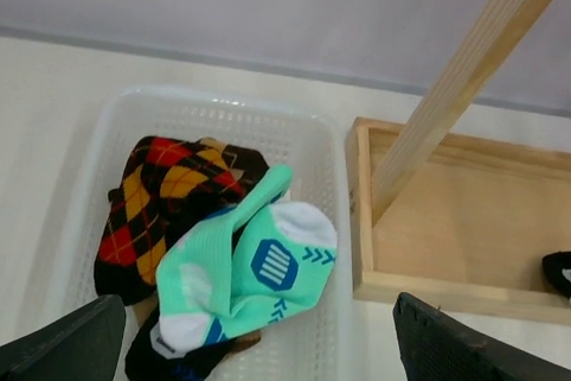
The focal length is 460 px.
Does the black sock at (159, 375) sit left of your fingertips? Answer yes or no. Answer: yes
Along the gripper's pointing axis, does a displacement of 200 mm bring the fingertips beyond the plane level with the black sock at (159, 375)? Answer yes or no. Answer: yes
